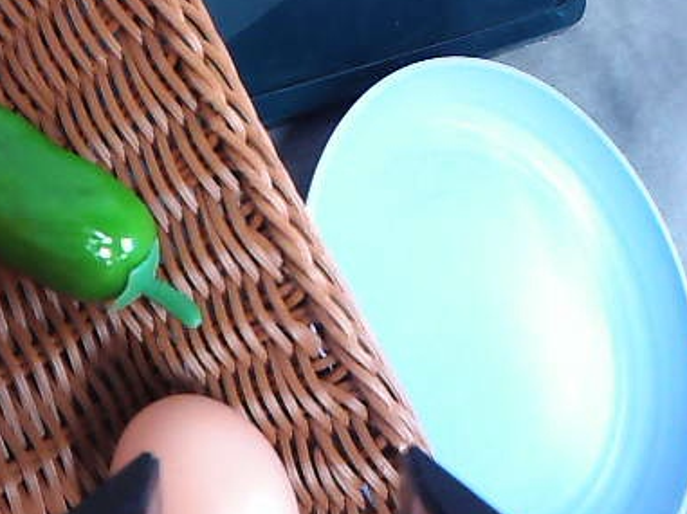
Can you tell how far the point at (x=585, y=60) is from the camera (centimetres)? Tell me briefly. 41.6 centimetres from the camera.
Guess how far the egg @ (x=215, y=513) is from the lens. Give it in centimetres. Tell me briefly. The egg @ (x=215, y=513) sits about 18.8 centimetres away.
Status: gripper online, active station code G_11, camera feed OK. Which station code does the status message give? The status message gives the station code G_11.
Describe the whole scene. A shiny green vegetable with a stem and a light brown egg are on a brown woven surface on the left. A pale blue dish is on the right, with a dark object behind it at the top. Two dark gripper tips show at the bottom edge.
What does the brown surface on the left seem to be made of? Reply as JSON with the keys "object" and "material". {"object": "brown surface", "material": "woven wicker or a wicker-like plastic"}
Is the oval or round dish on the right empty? Yes, there is nothing on the dish in the part that can be seen.
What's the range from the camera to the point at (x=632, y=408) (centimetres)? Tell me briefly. I'd estimate 36.2 centimetres.
